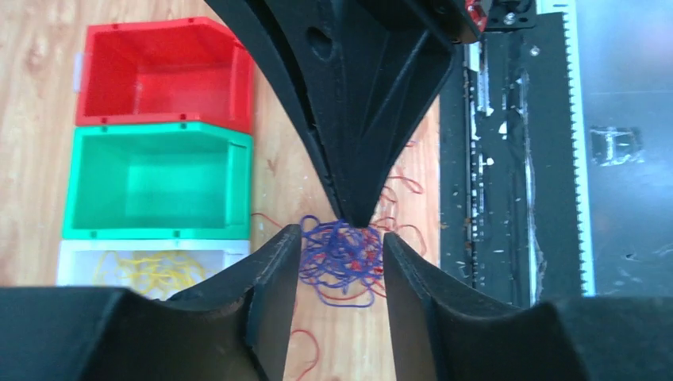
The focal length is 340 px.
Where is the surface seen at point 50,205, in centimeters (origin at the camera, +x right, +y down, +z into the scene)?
(-37.8, 1.5, 43.8)

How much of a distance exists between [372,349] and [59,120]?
503mm

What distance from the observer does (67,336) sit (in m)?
0.032

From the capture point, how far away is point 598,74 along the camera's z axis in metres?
0.410

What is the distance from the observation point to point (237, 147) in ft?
1.275

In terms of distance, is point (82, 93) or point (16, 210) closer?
point (82, 93)

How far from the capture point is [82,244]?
1.131 feet

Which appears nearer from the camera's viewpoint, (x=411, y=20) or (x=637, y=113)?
(x=411, y=20)

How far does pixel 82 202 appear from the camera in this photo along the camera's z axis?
0.359 metres

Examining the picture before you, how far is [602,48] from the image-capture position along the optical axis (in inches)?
16.30

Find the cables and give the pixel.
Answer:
(344, 268)

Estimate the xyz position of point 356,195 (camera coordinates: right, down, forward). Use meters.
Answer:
(0.005, 0.001, 0.132)

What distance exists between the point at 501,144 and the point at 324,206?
0.734 feet

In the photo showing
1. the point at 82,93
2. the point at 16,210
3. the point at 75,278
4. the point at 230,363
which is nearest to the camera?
the point at 230,363

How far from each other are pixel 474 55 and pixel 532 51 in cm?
6.9

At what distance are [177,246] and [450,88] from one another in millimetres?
362

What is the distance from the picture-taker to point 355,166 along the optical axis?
125mm

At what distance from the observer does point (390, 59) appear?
0.389ft
